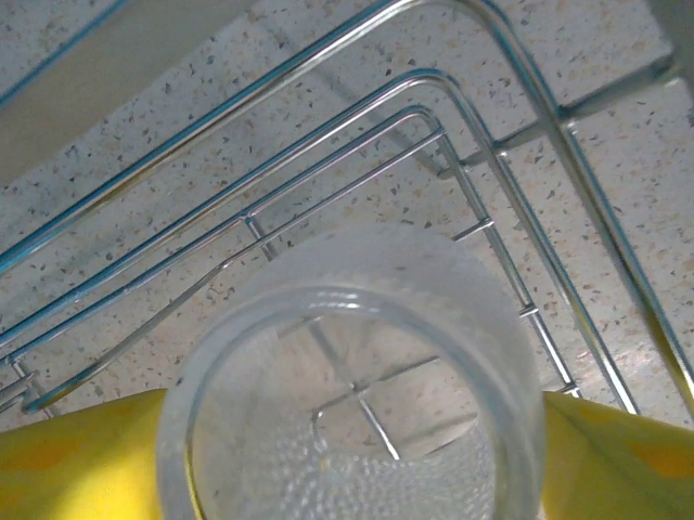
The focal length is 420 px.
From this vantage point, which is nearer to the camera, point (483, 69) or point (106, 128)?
point (483, 69)

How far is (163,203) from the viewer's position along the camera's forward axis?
0.165 meters

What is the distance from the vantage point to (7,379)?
0.192 metres

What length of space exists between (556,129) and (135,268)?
0.549 ft

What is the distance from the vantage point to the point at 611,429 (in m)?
0.071

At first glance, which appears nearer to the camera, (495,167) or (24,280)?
(495,167)

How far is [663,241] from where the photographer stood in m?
0.144

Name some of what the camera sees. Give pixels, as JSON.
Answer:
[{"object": "clear cup", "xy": [358, 282]}]

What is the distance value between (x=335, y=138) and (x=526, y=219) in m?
0.073

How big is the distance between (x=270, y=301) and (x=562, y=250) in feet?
0.378

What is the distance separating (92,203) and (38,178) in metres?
0.026

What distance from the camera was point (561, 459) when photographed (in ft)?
0.260

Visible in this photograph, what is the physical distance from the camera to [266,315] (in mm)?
79

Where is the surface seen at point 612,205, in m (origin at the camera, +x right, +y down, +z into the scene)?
(0.091, -0.019, 0.144)

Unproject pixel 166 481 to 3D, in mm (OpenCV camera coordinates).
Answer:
(-35, 43, 81)

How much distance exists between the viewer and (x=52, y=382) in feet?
0.619

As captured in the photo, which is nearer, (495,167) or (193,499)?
(193,499)

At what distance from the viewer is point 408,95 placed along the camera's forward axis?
0.477ft
